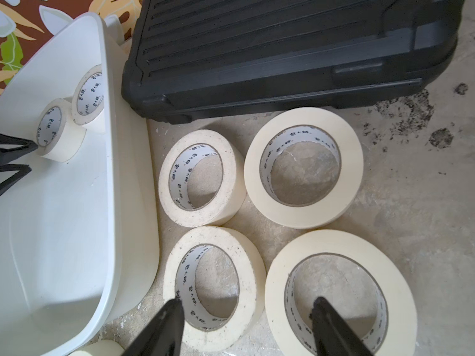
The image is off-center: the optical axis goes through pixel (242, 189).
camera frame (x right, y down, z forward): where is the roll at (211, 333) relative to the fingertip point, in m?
[-0.034, 0.085, 0.120]
